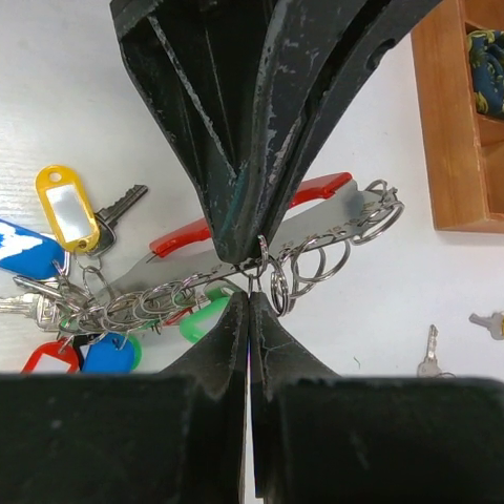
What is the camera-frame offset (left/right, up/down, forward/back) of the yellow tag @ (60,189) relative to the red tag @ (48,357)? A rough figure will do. right 0 inches, up 3 inches and forward 0 inches
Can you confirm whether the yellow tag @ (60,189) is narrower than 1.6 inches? yes
